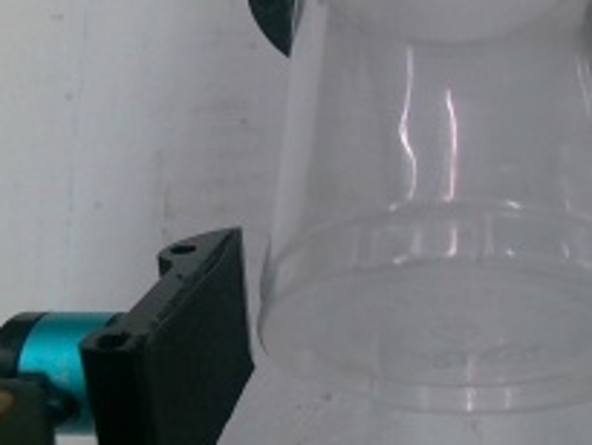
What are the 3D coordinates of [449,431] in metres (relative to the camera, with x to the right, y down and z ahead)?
(0.057, 0.079, 0.225)

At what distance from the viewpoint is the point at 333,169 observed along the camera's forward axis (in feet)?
0.320

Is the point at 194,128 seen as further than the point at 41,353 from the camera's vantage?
Yes

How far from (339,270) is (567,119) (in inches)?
1.61

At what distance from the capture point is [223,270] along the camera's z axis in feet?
0.338

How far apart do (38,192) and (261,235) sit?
9.2cm

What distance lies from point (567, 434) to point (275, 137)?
0.542 feet

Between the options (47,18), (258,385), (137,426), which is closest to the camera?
(137,426)

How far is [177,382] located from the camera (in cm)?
8.3

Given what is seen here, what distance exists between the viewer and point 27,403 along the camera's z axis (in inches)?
2.88

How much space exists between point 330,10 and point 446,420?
17.0cm

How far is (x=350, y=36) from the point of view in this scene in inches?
4.01

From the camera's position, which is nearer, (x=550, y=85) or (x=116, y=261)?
(x=550, y=85)

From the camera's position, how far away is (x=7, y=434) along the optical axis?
0.068m

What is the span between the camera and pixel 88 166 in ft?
0.894

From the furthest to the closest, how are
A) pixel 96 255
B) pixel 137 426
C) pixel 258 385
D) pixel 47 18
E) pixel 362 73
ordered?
1. pixel 47 18
2. pixel 96 255
3. pixel 258 385
4. pixel 362 73
5. pixel 137 426

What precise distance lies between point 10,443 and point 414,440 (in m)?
0.185

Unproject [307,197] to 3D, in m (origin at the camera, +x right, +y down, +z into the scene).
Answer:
(0.002, -0.004, 0.099)

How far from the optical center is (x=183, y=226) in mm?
261

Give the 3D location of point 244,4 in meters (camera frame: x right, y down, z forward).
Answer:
(-0.021, -0.094, 0.285)

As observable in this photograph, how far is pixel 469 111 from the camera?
0.302ft

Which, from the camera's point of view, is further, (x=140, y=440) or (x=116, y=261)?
(x=116, y=261)

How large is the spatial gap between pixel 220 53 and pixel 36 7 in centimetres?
8.3
